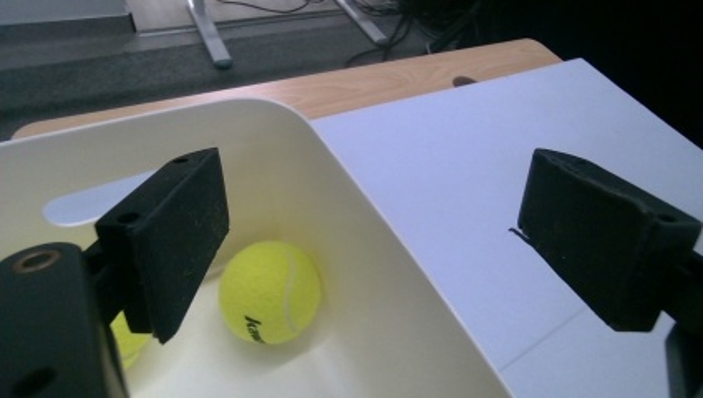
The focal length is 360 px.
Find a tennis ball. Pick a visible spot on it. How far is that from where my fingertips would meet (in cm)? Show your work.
Where the fingertips would meet: at (366, 183), depth ≈ 10.8 cm
Tennis ball: at (271, 292), depth ≈ 22.4 cm
Ahead = object depth - fingertip depth = 22.4 - 10.8 = 11.6 cm
Right of the fingertips ≈ -5.5 cm
Down from the fingertips ≈ 6.3 cm
Total distance = √(ahead² + right² + down²) = √(11.6² + (-5.5)² + 6.3²) = 14.3 cm
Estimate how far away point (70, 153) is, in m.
0.168
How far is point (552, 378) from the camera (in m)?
0.281
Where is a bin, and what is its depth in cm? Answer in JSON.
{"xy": [398, 315], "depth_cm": 17.8}
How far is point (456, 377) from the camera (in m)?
0.149
